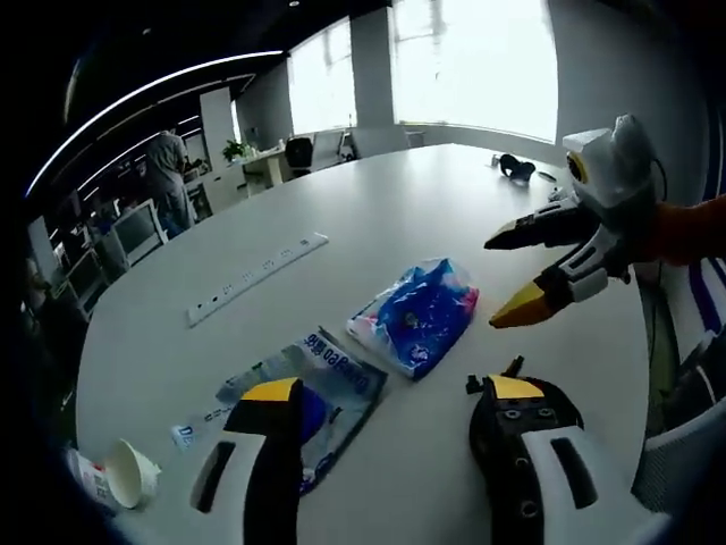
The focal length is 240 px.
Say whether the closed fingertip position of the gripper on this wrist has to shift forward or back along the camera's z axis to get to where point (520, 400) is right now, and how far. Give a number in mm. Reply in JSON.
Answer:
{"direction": "back", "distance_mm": 45}

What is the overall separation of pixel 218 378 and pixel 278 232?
0.359 metres

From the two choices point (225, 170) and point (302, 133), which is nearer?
point (225, 170)

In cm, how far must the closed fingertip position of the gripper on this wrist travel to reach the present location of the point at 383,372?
7.7

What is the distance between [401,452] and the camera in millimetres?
158

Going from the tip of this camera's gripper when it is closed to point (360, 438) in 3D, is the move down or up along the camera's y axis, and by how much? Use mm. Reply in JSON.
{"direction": "down", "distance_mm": 83}

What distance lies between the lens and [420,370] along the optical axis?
0.211 m

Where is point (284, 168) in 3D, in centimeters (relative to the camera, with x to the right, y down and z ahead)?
(-155.2, -171.6, 320.0)

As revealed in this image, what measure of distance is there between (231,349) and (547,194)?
91.8cm

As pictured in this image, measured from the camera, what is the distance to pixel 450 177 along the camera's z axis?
29.54 inches

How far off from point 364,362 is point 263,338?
140 mm

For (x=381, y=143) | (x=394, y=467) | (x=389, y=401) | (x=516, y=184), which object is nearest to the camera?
(x=394, y=467)

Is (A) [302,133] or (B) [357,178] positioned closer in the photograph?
(B) [357,178]

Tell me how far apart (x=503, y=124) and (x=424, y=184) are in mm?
1743

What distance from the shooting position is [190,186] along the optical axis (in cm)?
210.4

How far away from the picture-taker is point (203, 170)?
3.567 m

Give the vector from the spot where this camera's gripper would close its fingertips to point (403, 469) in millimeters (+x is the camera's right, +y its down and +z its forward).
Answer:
(17, 99, 22)

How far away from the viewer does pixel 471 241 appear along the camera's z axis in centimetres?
40.6

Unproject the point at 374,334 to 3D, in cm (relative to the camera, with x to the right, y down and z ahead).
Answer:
(-0.9, 5.1, 21.9)

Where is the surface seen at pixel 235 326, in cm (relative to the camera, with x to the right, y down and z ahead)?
(-20.3, 6.4, 27.7)

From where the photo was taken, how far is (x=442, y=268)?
283mm

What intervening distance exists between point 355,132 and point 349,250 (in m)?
1.218

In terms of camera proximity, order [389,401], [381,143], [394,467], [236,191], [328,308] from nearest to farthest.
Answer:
[394,467] → [389,401] → [328,308] → [381,143] → [236,191]

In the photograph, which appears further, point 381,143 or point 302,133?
point 302,133

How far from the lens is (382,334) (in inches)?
8.52

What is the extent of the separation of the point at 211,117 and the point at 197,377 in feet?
18.841

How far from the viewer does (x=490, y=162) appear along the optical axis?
997mm
